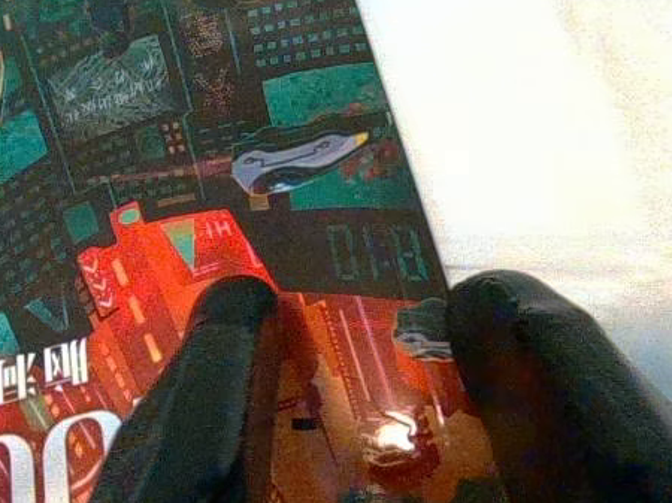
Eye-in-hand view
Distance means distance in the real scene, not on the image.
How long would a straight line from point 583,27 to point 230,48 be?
Straight line: 73 mm.
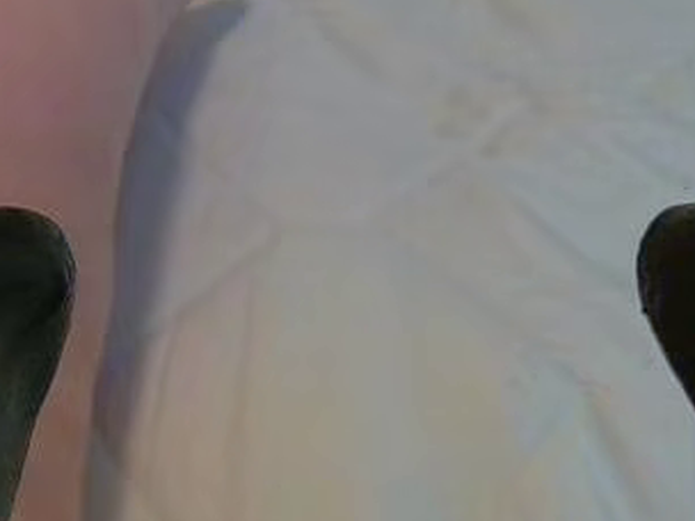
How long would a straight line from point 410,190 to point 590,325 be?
Straight line: 85 mm.
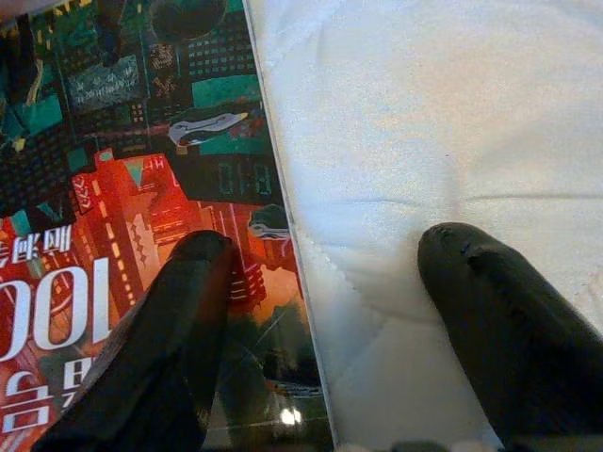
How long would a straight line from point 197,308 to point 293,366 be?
Straight line: 39 mm.
